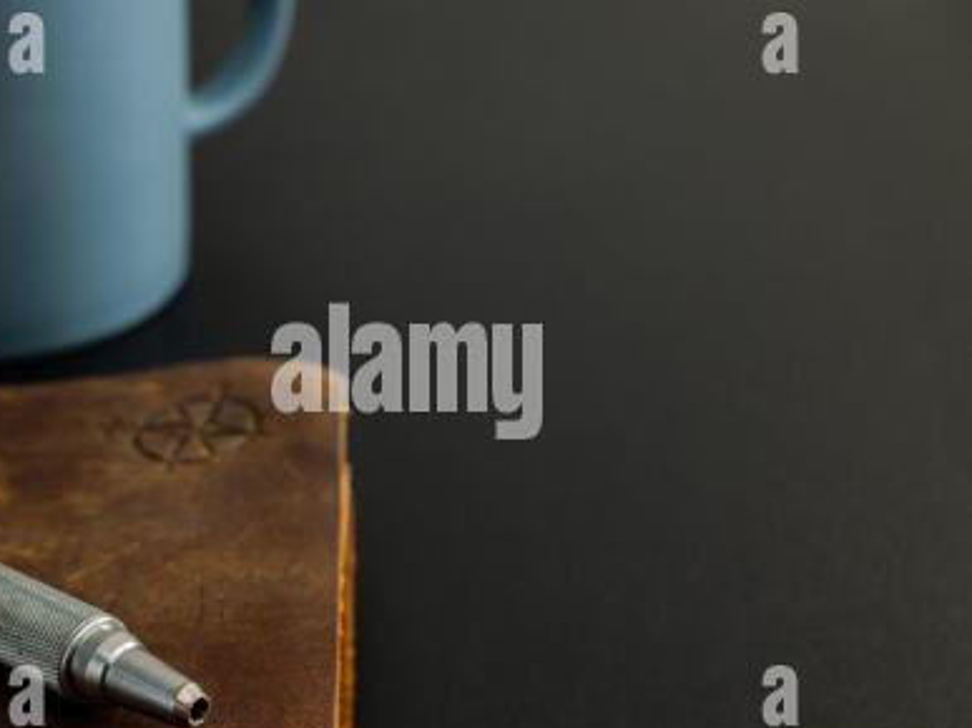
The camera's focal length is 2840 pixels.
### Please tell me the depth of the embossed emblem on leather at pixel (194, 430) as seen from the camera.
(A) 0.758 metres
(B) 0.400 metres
(B) 0.400 metres

